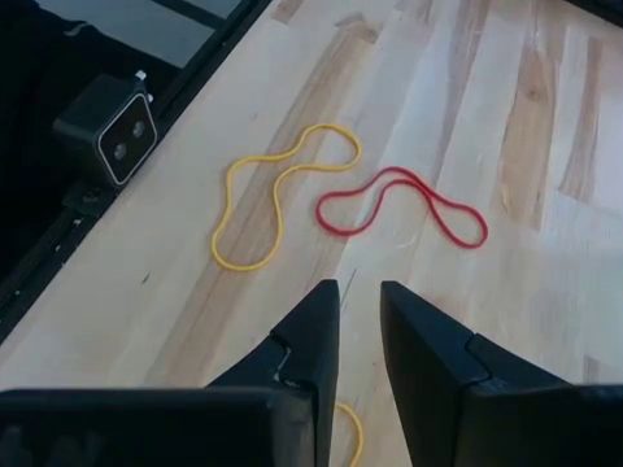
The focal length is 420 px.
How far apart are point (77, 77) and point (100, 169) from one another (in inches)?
4.14

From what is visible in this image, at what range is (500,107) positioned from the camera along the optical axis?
365 mm

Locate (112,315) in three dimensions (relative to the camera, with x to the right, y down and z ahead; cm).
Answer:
(-10.7, 4.4, 23.1)

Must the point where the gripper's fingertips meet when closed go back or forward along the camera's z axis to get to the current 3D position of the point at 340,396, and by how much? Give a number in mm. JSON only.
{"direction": "forward", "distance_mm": 126}

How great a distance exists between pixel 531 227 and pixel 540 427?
1.000 feet

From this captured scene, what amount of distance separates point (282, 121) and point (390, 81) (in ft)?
0.350

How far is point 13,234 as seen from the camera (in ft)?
0.788

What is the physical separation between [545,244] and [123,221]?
0.958 feet

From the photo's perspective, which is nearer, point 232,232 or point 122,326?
point 122,326

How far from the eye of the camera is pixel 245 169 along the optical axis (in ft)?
0.943

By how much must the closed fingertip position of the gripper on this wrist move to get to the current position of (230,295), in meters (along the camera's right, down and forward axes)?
(-0.062, 0.018, 0.139)

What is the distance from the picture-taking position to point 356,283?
0.873ft

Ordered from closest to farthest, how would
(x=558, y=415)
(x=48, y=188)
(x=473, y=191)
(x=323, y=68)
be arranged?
(x=558, y=415) < (x=48, y=188) < (x=473, y=191) < (x=323, y=68)

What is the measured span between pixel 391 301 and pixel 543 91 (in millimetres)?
384

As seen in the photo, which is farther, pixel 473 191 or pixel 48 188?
pixel 473 191

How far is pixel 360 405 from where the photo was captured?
0.235 metres

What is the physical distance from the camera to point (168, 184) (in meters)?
0.272

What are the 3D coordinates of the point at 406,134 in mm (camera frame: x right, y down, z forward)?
(75, -78, 329)

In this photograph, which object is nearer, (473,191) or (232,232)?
(232,232)

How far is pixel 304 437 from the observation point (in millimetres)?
44

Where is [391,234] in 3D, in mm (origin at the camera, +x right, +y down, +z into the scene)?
(55, 0, 287)

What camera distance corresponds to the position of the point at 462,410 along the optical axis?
0.062 metres

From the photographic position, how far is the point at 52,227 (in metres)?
0.245

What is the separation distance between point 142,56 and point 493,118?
286mm

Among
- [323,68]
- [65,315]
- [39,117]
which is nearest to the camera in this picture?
[65,315]

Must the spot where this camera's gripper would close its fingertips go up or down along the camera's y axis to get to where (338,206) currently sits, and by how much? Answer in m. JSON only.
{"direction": "up", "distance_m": 0.036}

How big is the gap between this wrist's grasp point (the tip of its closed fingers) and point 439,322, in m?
0.030
